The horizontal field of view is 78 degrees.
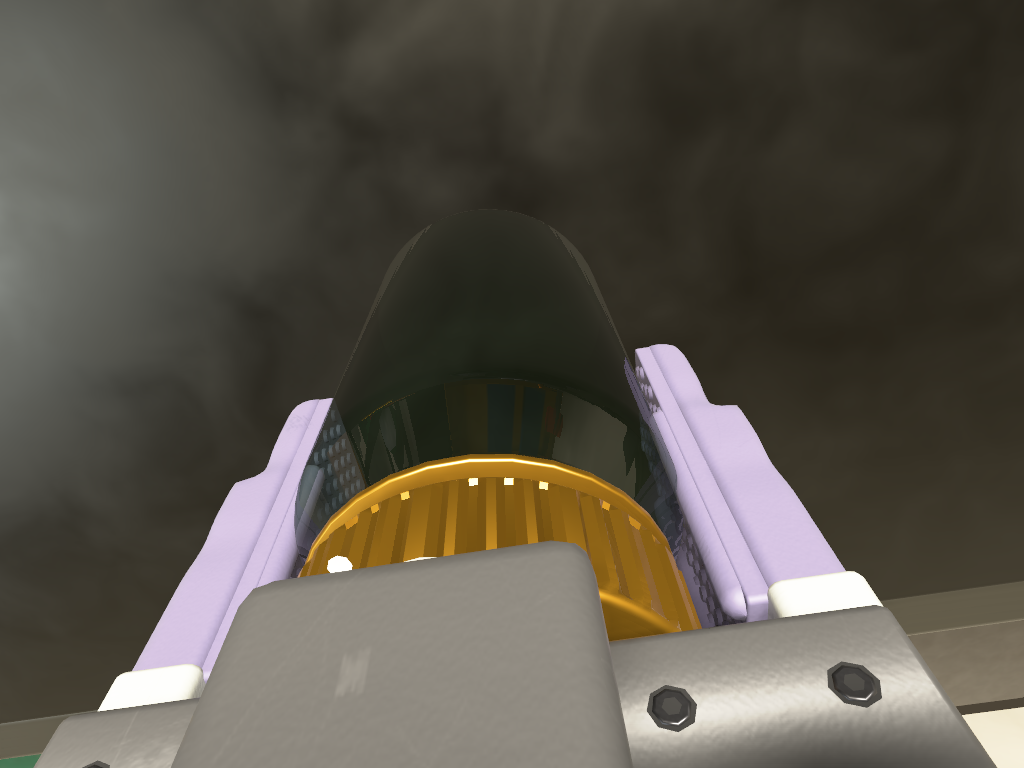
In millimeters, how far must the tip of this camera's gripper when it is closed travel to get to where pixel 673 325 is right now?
158

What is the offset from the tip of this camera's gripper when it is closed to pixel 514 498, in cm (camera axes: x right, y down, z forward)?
(0.5, 0.5, -7.8)

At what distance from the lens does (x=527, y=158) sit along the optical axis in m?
0.25

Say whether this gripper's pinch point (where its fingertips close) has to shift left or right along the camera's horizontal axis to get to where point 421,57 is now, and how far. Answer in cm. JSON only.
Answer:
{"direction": "left", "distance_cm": 2.8}

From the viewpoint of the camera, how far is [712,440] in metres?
0.11

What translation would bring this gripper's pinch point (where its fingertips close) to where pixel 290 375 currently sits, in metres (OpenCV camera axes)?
(-0.098, -0.013, 0.138)

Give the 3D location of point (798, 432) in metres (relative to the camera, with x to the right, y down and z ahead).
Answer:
(0.145, 0.025, 0.322)

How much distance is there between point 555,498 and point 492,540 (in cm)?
1.2

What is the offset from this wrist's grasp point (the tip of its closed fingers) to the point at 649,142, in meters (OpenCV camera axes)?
(0.059, -0.104, 0.092)

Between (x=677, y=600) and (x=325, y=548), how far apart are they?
4.5 centimetres

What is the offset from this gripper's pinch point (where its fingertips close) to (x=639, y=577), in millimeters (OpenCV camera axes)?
(20, 14, -84)

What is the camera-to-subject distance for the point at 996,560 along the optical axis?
1.226ft

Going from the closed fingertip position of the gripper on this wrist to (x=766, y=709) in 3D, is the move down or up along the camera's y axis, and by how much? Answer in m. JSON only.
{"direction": "down", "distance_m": 0.022}

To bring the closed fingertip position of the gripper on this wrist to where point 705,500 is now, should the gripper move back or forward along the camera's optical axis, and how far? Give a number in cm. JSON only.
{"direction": "back", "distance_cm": 5.6}

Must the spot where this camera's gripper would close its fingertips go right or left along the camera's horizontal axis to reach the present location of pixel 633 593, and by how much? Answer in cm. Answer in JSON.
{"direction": "right", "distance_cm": 1.9}

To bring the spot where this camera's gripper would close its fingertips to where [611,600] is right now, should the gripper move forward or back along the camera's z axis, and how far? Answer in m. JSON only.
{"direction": "back", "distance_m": 0.088}

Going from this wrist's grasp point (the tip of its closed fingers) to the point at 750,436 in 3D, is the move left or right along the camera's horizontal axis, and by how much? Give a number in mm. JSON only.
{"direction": "right", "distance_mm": 47}

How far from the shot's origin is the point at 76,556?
0.34 metres

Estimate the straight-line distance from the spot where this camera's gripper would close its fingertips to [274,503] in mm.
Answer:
57
